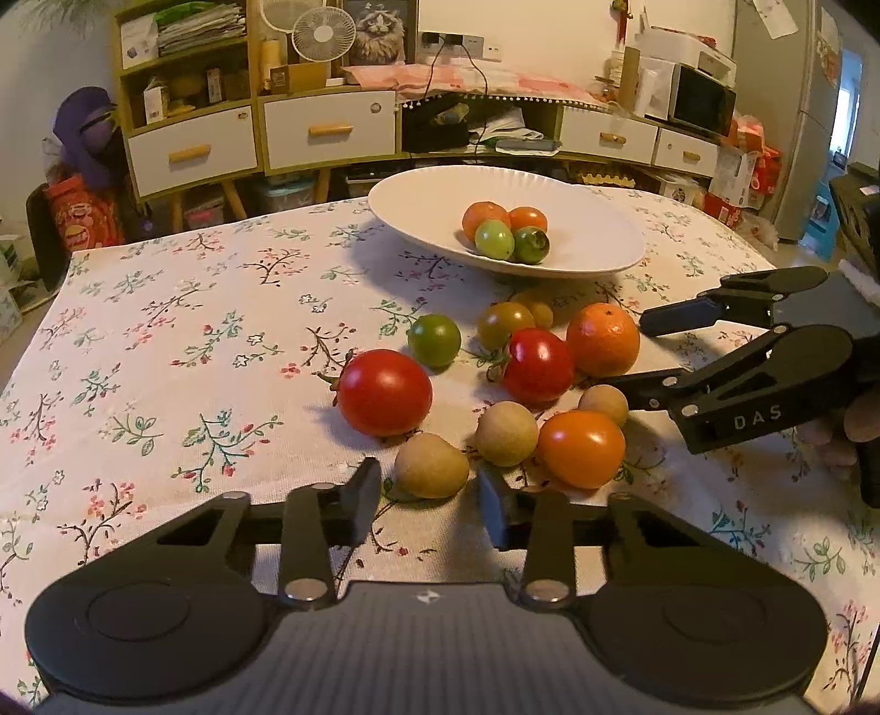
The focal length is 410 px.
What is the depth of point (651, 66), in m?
1.02
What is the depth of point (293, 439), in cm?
17.5
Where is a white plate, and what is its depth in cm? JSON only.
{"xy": [418, 220], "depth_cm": 29.4}
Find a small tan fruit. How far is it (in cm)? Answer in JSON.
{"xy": [432, 465], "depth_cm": 14.7}
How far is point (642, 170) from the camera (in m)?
1.32
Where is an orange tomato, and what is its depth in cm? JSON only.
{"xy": [581, 449], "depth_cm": 15.0}
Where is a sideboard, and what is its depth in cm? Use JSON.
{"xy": [330, 132], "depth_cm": 93.9}
